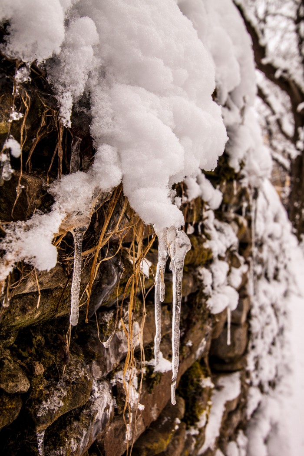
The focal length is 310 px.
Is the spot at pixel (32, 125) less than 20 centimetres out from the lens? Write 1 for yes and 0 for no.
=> 0
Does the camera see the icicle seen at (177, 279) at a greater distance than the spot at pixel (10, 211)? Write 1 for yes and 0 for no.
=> 1
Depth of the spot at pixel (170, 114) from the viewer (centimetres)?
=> about 36.5 centimetres
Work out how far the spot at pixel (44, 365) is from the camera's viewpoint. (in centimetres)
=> about 34.5 centimetres
